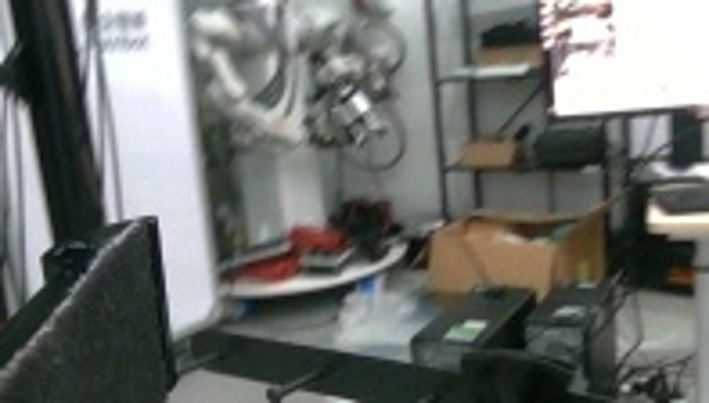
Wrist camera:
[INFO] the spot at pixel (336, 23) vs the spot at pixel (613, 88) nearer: spot at pixel (613, 88)
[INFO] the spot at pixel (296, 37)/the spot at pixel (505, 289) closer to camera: spot at pixel (505, 289)
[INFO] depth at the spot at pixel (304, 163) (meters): 3.3
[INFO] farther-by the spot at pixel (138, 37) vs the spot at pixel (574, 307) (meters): 0.6
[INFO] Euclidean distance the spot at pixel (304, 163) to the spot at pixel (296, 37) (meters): 0.5
